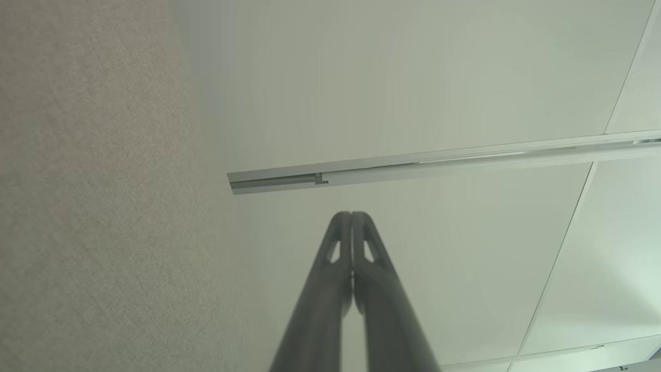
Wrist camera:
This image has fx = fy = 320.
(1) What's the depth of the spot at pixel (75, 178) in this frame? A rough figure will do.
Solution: about 20 centimeters
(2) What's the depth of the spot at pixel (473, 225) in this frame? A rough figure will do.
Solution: about 70 centimeters
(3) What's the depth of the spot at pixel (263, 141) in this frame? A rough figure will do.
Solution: about 59 centimeters
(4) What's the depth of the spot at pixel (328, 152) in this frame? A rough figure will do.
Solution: about 59 centimeters
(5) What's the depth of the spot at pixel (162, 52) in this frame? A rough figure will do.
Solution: about 33 centimeters
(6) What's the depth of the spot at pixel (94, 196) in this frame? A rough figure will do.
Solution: about 21 centimeters
